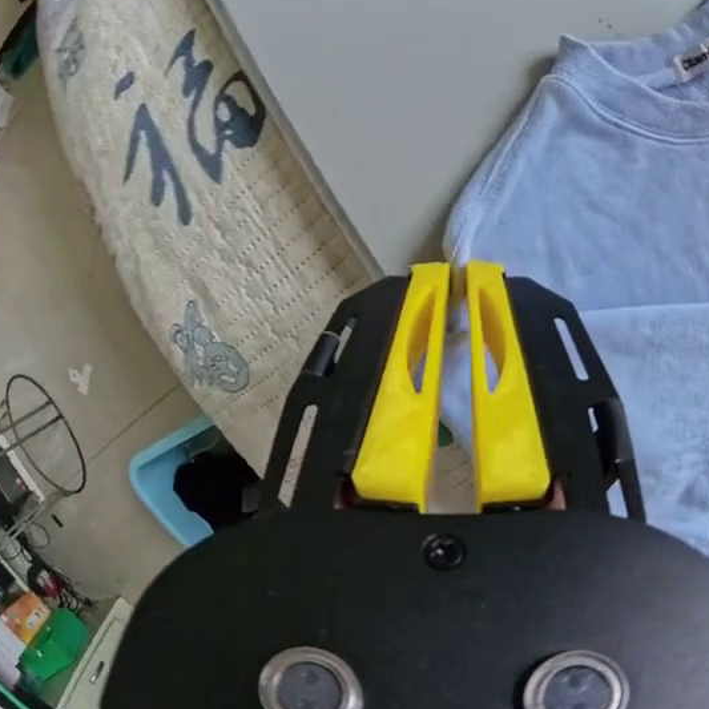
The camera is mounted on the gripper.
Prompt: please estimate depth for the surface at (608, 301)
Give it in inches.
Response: 6.3

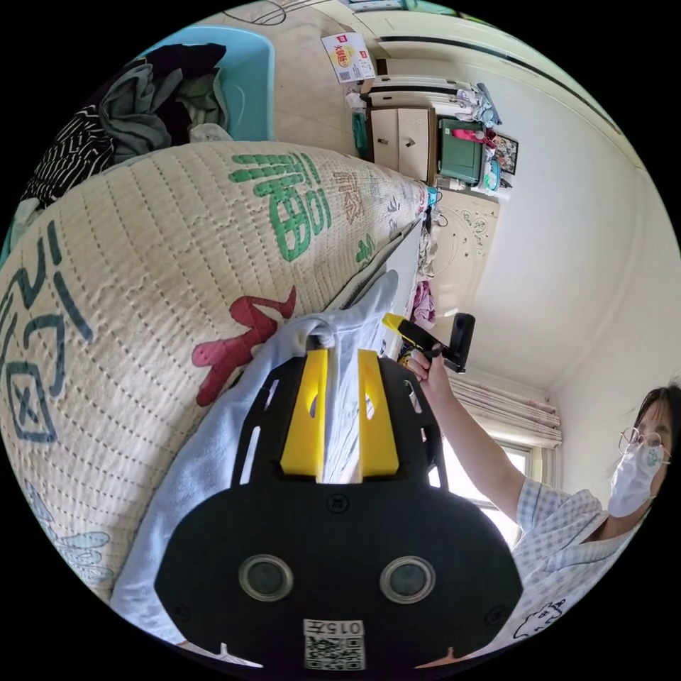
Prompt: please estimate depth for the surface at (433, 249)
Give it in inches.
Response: 49.7

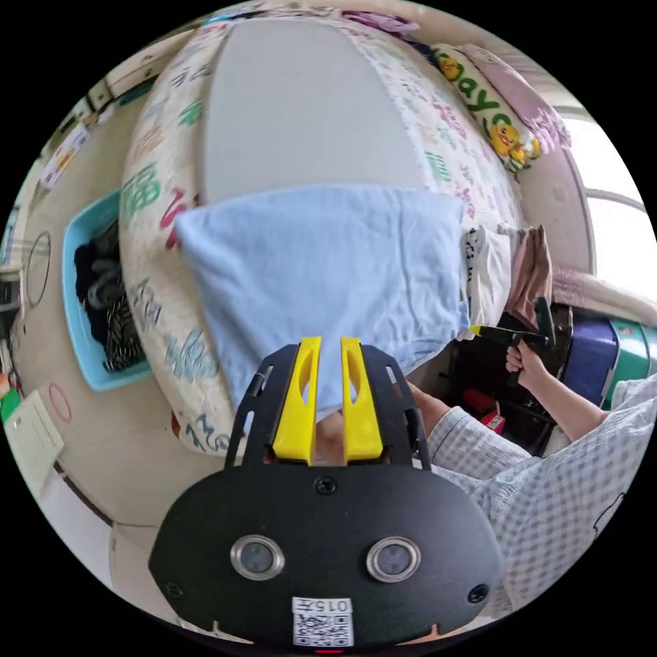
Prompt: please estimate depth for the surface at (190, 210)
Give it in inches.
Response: 7.6

